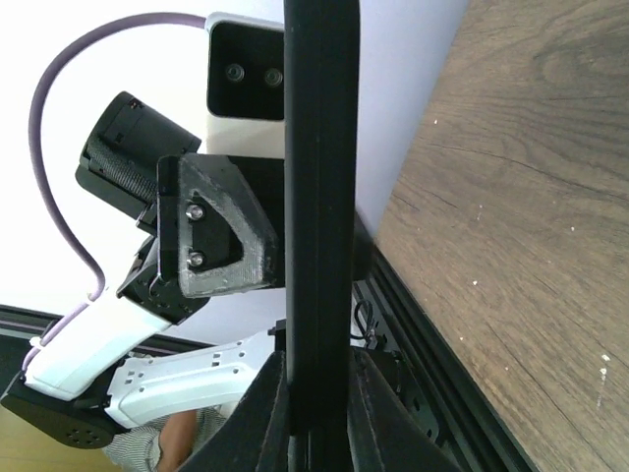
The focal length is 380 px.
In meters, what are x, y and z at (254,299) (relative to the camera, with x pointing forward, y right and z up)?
(0.735, -0.112, -0.122)

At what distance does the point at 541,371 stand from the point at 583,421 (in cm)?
4.1

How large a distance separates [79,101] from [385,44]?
475 millimetres

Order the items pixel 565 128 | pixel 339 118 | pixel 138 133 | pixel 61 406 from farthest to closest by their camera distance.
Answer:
pixel 61 406 → pixel 565 128 → pixel 138 133 → pixel 339 118

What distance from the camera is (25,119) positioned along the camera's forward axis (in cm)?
56.8

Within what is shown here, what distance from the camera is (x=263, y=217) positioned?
0.449 feet

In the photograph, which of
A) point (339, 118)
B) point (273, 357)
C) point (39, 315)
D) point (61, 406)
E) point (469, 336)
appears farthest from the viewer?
point (39, 315)

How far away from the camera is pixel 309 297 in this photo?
0.07 meters

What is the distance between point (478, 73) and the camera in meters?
0.46

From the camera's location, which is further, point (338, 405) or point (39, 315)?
point (39, 315)

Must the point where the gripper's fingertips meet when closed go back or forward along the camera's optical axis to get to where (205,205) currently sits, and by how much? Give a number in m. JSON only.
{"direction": "forward", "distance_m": 0.075}

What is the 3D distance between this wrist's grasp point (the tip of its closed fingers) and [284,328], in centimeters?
32.0

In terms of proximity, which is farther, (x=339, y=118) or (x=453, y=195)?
(x=453, y=195)

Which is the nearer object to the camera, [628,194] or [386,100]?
[628,194]

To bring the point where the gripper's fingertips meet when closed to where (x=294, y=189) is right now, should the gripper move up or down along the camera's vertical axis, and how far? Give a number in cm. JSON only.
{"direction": "up", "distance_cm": 4.3}

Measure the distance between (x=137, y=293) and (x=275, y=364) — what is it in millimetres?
261

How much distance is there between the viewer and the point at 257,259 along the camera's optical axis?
131mm

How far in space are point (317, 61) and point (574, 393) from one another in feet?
0.92

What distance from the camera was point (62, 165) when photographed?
0.60 meters

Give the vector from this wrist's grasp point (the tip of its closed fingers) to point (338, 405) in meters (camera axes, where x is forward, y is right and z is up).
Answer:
(-0.015, 0.004, -0.001)

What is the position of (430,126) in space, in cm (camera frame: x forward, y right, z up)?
(54.1, 16.7, 15.5)

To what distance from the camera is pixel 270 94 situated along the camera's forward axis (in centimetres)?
18.5

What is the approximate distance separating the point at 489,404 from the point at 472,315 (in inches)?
3.14

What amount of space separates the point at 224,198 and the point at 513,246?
0.28m

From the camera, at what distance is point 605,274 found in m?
0.25

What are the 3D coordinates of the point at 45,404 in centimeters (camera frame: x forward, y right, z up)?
(37.7, -26.5, -16.8)

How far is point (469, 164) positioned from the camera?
16.86 inches
